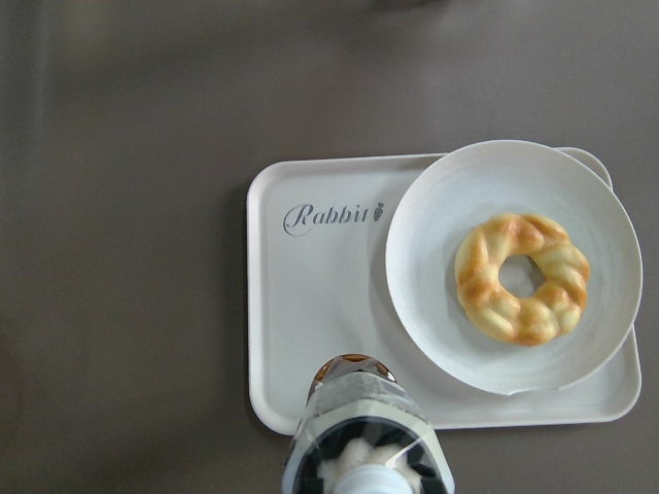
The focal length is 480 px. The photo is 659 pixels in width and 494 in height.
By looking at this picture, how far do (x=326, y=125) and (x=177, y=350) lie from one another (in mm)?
235

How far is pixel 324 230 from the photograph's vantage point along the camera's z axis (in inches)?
16.21

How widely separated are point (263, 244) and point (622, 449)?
1.094 feet

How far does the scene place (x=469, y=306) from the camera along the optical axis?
0.374 m

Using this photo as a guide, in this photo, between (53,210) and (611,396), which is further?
(53,210)

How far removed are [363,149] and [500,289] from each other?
0.167 meters

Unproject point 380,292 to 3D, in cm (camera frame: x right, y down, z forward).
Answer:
(4.2, 4.0, 40.1)

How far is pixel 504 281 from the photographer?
1.294 ft

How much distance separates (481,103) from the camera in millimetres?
428

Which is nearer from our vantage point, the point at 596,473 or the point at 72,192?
the point at 596,473

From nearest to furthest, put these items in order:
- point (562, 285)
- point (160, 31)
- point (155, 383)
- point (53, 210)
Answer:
point (562, 285) → point (155, 383) → point (53, 210) → point (160, 31)

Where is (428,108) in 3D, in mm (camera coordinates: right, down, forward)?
(88, -123, 428)

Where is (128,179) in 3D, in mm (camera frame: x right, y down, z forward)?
(-181, -59, 426)

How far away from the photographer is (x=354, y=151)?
42.4 centimetres

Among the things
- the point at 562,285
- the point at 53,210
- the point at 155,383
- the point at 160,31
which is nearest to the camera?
the point at 562,285

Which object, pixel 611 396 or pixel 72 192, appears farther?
pixel 72 192

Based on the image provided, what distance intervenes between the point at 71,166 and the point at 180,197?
106 mm

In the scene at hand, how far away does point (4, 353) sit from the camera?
0.402m

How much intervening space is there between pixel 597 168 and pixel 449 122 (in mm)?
131

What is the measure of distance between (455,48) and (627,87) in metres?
0.157

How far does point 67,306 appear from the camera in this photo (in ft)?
1.337

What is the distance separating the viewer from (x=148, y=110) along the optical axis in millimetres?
437

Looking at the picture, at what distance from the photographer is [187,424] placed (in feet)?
1.273
